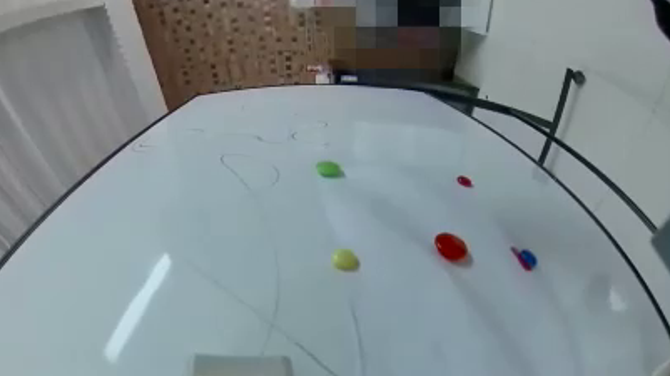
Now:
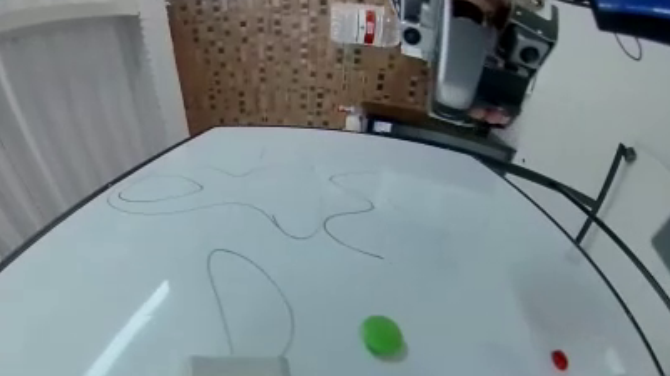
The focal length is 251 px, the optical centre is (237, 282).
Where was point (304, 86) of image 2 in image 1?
[272, 51]
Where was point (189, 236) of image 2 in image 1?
[205, 152]
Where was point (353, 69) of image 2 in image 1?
[315, 30]
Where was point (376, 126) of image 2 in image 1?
[344, 79]
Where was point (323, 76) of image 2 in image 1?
[288, 40]
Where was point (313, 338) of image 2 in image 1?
[290, 176]
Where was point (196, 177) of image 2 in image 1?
[197, 126]
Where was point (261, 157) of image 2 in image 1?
[243, 108]
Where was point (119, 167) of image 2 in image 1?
[105, 150]
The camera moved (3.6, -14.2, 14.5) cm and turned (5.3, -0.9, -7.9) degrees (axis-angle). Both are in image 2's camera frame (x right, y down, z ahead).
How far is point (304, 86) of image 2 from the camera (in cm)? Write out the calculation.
Same point in image 1: (272, 51)
Lens distortion: too large to triangulate
Estimated depth ≈ 161.1 cm
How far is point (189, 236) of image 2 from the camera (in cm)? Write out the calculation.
Same point in image 1: (205, 152)
Lens distortion: too large to triangulate
Estimated depth ≈ 28.8 cm
